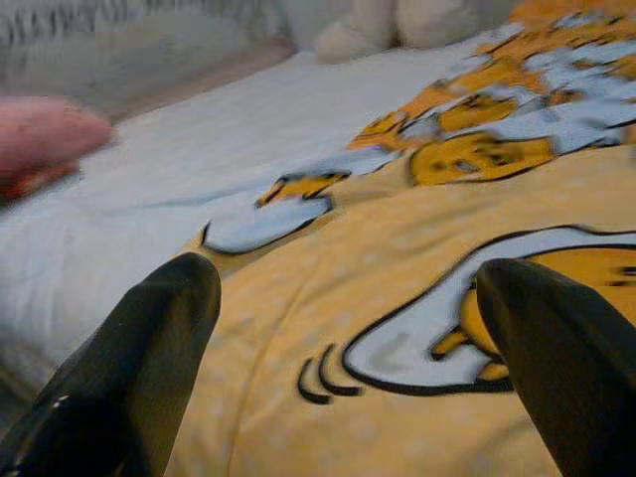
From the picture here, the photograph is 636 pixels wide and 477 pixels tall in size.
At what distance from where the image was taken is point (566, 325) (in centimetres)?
7.0

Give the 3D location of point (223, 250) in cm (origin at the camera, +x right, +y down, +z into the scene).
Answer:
(-8.2, 1.4, 34.3)

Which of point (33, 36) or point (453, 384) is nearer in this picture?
point (453, 384)

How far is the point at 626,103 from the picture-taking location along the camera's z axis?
41.0cm

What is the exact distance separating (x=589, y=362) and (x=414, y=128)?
467 millimetres

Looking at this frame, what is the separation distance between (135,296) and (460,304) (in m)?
0.182

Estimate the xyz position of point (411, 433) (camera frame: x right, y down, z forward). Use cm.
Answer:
(4.1, 8.7, 17.5)

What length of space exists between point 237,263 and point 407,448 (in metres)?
0.198

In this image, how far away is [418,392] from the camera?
0.613 ft

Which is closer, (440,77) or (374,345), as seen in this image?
(374,345)

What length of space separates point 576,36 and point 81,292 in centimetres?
91.0

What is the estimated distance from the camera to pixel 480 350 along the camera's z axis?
19.3cm

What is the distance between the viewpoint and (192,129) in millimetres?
832

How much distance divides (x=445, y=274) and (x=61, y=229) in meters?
0.507

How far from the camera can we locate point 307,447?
0.188 metres

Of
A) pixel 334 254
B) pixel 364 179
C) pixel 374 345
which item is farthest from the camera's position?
pixel 364 179

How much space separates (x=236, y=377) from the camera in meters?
0.226

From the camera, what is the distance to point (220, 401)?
219 mm

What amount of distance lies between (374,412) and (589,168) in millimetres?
265

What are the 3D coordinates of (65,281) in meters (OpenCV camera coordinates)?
(-0.274, 0.051, 0.429)

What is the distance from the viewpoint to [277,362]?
0.735 ft

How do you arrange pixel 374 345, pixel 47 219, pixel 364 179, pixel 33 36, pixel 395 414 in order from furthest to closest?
pixel 33 36, pixel 47 219, pixel 364 179, pixel 374 345, pixel 395 414

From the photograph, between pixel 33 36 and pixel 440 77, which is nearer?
pixel 440 77
